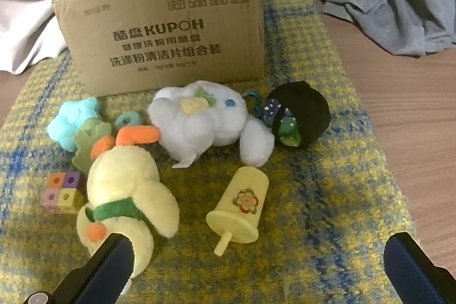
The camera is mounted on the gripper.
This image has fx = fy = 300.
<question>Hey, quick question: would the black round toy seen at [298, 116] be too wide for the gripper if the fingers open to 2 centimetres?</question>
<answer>Yes.</answer>
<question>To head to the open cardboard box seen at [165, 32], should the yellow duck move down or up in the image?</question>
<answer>Up.</answer>
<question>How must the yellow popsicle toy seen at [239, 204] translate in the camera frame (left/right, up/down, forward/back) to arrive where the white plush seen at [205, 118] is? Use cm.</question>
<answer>Left 3.1 centimetres; up 6.8 centimetres; forward 3.0 centimetres.</answer>
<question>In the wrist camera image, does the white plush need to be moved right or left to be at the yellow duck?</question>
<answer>Left.</answer>
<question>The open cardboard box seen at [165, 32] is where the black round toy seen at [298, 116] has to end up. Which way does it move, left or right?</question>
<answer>Left.</answer>
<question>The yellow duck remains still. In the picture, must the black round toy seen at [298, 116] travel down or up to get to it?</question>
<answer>Down.</answer>
